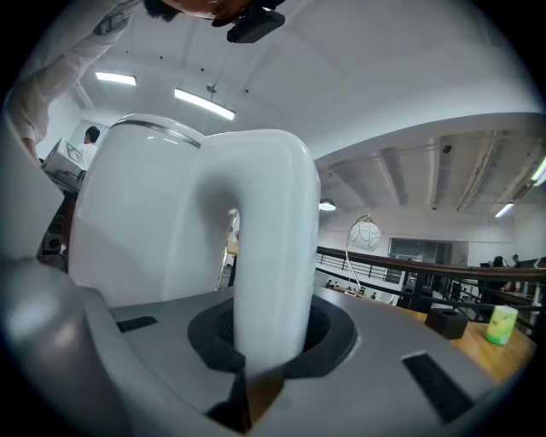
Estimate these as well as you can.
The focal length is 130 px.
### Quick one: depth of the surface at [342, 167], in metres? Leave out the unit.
3.660

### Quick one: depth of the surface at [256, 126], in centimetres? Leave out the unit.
299.4

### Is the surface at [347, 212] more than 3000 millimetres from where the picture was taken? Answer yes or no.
yes

